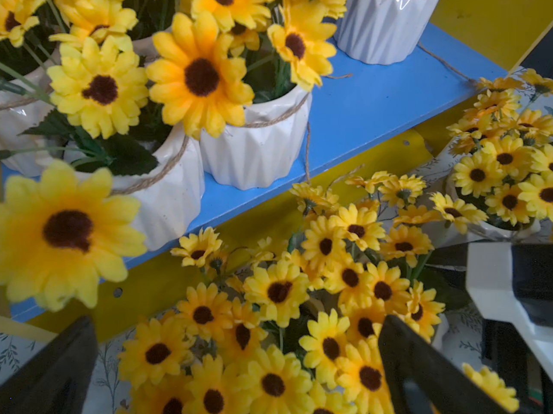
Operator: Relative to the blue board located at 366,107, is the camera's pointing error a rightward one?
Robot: No.
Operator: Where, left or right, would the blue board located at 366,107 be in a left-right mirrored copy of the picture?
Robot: Left.
